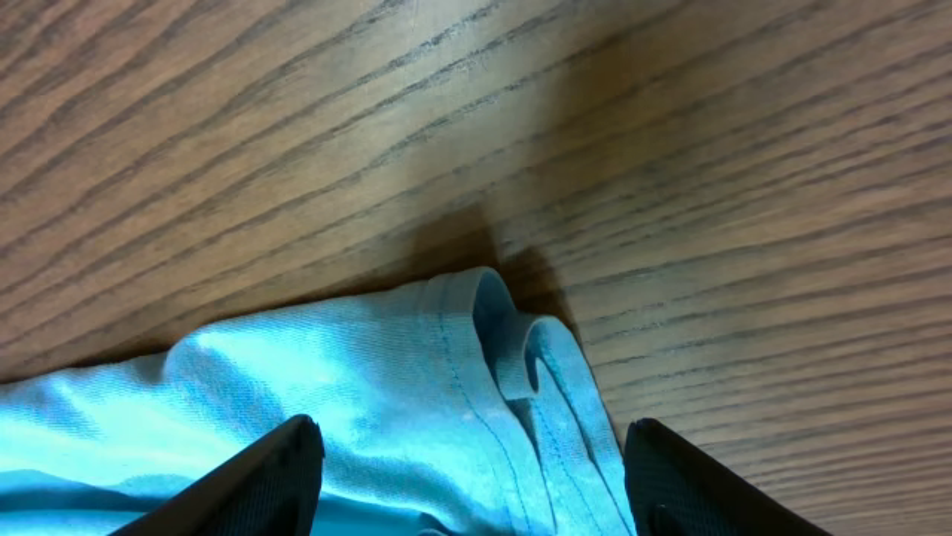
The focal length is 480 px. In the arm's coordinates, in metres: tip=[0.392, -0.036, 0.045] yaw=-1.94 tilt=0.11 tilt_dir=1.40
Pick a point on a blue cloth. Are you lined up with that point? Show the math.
Blue cloth: at (441, 384)
Going straight down, the gripper lands at: (482, 362)
Error right in the picture ≈ -0.011 m
Error up in the picture ≈ -0.008 m
Picture right, in the arm's axes = (cos(yaw), sin(yaw)) = (cos(-1.94), sin(-1.94)) = (-0.361, -0.933)
Picture up, in the arm's axes = (-sin(yaw), cos(yaw)) = (0.933, -0.361)
Move = error right × picture right + error up × picture up = -0.011 × (-0.361, -0.933) + (-0.008) × (0.933, -0.361) = (-0.003, 0.013) m
Target = tip + move = (0.392, -0.036) + (-0.003, 0.013) = (0.389, -0.023) m
Distance to move = √((-0.003)² + 0.013²) = 0.013 m
Lined up (within 0.02 m)? 0.013 < 0.02, so yes
